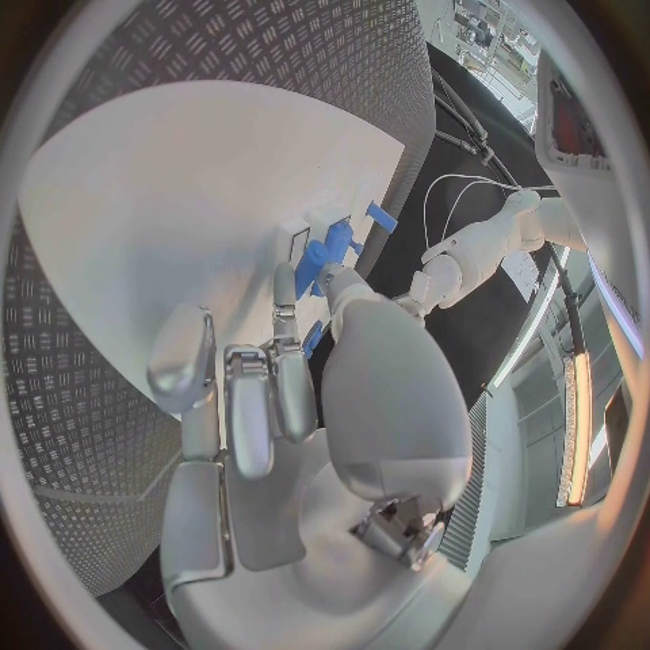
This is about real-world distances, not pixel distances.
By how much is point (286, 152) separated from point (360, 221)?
0.190m

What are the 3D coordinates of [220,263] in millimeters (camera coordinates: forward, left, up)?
(86, 52, 26)

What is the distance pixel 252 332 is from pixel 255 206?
94mm

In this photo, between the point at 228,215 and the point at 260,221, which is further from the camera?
the point at 260,221

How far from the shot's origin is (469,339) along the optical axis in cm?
86.9

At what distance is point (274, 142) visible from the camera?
71mm

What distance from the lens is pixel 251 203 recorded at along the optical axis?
8.2cm

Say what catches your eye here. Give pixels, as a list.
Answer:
- block (320, 260)

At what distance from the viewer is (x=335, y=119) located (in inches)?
3.57

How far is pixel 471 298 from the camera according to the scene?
2.695 ft

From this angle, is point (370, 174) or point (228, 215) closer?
point (228, 215)

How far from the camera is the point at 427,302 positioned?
1.108ft

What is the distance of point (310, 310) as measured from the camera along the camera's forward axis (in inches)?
11.22

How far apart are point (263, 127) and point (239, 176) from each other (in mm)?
21

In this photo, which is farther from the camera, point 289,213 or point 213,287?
point 289,213

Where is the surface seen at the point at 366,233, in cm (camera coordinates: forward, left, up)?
(30.9, -8.6, 13.2)

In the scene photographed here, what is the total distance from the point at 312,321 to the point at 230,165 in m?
0.278

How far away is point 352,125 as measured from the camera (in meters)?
0.107
